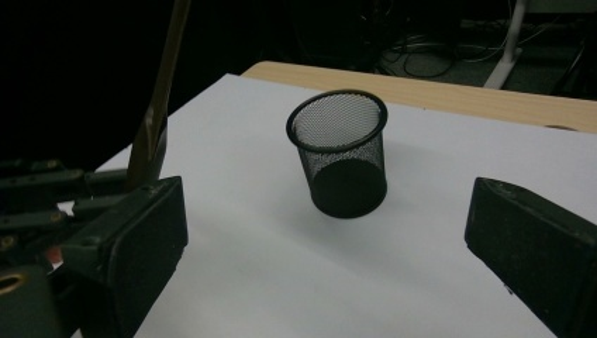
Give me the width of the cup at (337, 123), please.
Approximately 7.4 cm
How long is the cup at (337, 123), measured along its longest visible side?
Approximately 12.5 cm
